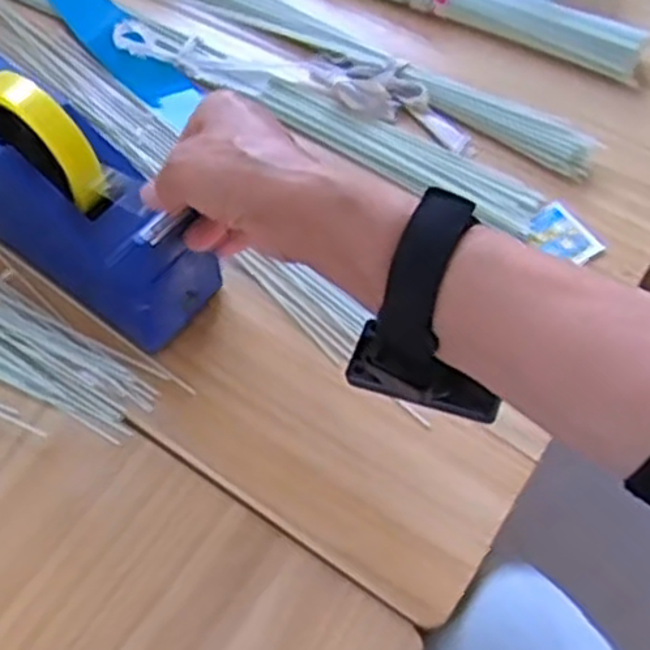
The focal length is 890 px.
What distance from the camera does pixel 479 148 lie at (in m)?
0.647

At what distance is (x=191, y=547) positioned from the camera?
499mm

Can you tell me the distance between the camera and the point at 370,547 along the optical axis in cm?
50.0

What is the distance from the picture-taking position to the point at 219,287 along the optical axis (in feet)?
1.855

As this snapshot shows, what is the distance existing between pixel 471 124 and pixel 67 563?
1.352 feet

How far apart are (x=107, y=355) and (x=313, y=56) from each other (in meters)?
0.297

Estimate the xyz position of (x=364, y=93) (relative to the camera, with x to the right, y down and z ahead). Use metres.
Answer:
(0.029, -0.172, 0.654)

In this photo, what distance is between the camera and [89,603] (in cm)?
48.2

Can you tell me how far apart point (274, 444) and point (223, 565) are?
7.4 cm

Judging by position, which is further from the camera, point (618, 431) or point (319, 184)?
point (319, 184)

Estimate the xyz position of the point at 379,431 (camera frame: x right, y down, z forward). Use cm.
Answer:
(3.1, 6.2, 53.3)

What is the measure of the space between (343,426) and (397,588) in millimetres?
95

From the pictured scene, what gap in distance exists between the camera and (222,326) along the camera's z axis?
1.846 ft

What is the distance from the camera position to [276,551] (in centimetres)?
49.8

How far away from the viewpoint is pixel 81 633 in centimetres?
47.2

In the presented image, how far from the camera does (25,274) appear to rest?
1.860ft

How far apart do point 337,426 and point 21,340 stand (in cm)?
20.3

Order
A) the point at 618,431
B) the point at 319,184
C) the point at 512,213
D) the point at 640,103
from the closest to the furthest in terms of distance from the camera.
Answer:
the point at 618,431 < the point at 319,184 < the point at 512,213 < the point at 640,103

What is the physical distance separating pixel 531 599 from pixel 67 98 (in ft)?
1.542

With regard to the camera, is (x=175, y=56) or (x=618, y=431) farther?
(x=175, y=56)

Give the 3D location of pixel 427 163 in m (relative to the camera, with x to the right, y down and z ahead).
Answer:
(0.073, -0.116, 0.636)

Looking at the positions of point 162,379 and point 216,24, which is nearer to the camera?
point 162,379

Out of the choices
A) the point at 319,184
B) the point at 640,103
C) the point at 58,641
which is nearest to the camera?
the point at 319,184
